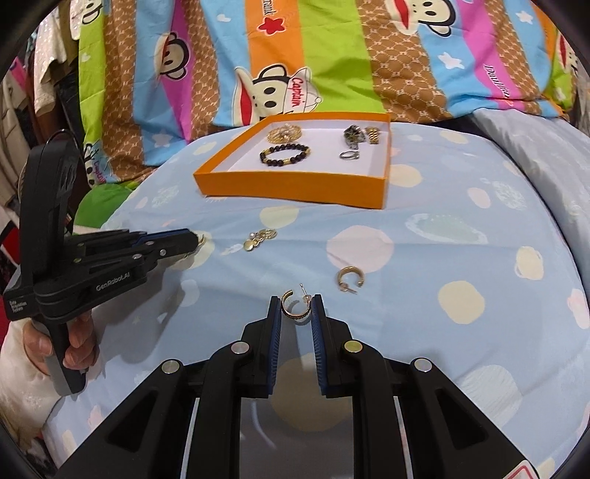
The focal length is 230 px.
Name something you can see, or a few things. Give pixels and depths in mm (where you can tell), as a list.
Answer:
- gold pendant earring (258, 238): 191 mm
- gold hoop earring (295, 306)

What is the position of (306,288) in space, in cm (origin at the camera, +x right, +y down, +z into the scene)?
(0.7, 2.7, 15.3)

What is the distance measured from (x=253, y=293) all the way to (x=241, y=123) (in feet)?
1.587

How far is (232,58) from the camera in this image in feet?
1.312

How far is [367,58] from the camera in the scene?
35.0 centimetres

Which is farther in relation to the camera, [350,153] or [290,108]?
[290,108]

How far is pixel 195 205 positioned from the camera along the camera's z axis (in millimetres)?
259

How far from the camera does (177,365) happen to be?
0.208ft

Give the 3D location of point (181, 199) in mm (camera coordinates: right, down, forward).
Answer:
(-157, -66, 280)

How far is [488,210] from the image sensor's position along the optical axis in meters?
0.161

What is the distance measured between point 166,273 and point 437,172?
30.2 centimetres

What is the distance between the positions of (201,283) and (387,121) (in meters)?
0.331

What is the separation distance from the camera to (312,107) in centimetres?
43.7

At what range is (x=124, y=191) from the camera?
19.53 inches

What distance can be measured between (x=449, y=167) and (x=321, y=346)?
10.05 inches

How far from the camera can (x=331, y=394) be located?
0.218ft

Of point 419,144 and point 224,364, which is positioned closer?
point 224,364

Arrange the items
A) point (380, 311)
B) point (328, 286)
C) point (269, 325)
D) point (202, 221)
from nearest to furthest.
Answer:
point (269, 325), point (380, 311), point (328, 286), point (202, 221)
